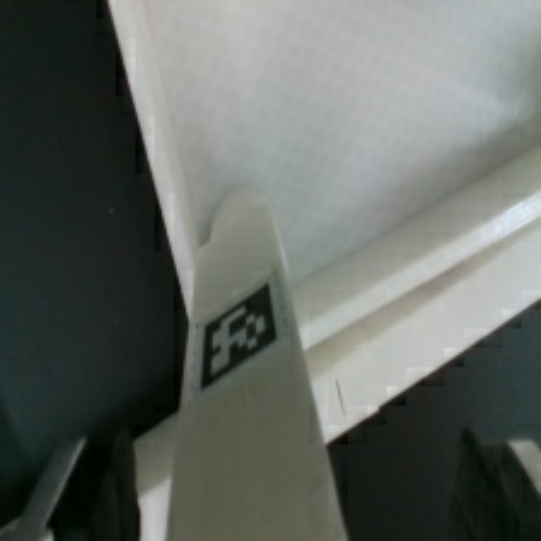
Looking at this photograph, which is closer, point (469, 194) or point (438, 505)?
point (469, 194)

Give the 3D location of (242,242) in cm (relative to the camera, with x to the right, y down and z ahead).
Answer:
(-0.9, -0.4, 11.4)

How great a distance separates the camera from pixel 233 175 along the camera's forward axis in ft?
0.563

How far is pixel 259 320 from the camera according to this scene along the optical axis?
4.04 inches

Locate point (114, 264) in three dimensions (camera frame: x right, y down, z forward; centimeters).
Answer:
(-7.4, 0.0, 17.6)

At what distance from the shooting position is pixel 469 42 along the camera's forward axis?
0.172 meters

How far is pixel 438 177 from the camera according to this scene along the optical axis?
0.182m

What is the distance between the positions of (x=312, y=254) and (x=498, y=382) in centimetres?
11.9

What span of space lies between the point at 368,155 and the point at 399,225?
26 millimetres

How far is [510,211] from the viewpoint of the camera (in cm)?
16.5

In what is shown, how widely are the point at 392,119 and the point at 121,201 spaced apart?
0.124m

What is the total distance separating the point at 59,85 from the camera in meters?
0.158

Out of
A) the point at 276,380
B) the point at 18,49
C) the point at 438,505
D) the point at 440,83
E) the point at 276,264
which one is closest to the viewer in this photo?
the point at 276,380

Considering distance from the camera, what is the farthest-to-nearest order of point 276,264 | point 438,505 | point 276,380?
1. point 438,505
2. point 276,264
3. point 276,380

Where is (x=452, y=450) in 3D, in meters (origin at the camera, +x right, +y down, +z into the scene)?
(0.103, 0.060, 0.221)

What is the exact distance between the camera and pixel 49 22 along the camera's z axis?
6.03 inches

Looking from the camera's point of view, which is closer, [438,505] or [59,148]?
[59,148]

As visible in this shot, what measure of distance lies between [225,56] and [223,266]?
0.237ft

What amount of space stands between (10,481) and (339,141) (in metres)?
0.190

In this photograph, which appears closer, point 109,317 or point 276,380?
point 276,380

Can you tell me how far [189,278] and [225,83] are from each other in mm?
50

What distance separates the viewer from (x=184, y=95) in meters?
0.163

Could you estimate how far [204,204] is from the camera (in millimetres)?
173
